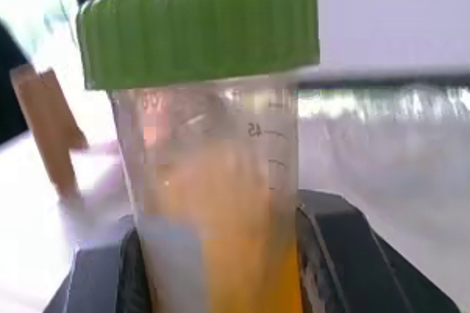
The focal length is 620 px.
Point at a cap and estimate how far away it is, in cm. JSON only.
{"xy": [222, 27], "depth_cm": 7.4}
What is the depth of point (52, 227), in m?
0.595
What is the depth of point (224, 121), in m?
0.081
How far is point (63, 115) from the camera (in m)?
0.702
